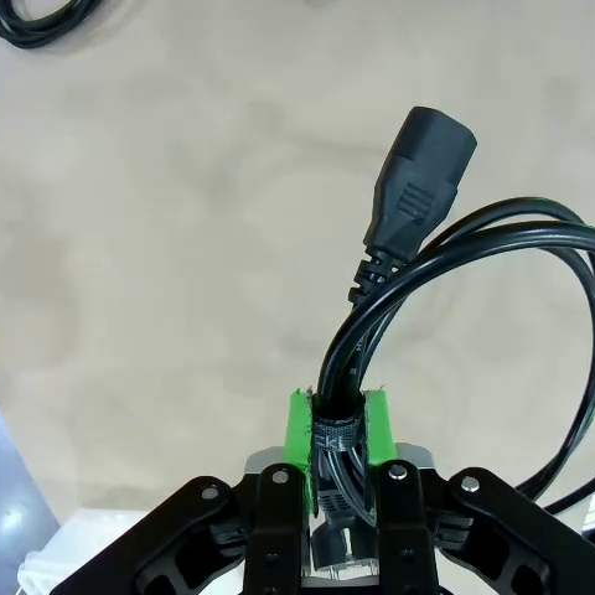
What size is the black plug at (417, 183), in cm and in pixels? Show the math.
Actual span ≈ 5.3 cm
Endpoints: (376, 286), (446, 115)
Apparent span = √((446 − 376)² + (286 − 115)²) = 185 px
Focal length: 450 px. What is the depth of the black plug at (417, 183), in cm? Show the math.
Depth = focal length × actual span ÷ apparent span = 450 × 5.3 ÷ 185 = 12.9 cm
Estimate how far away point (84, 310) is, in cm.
31.5
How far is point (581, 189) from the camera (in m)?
0.286
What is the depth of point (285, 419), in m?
0.349
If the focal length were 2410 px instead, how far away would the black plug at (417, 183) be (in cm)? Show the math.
Depth = focal length × actual span ÷ apparent span = 2410 × 5.3 ÷ 185 = 69.0 cm
